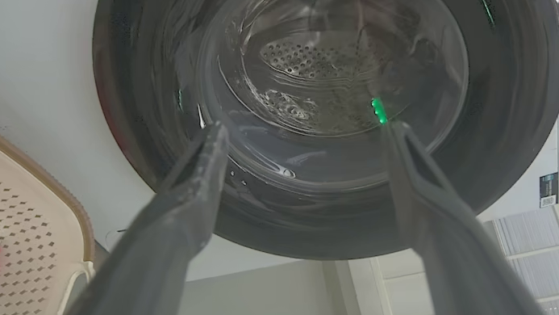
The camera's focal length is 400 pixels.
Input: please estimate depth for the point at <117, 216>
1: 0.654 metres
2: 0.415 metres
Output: 1
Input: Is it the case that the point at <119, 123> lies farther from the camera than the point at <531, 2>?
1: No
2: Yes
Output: 2
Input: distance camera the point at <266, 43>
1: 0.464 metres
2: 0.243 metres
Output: 1
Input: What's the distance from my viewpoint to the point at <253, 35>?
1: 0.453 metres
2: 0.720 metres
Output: 1
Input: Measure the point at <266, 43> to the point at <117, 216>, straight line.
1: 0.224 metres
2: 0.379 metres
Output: 2
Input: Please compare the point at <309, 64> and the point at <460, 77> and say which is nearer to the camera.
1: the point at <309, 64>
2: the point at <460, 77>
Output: 2
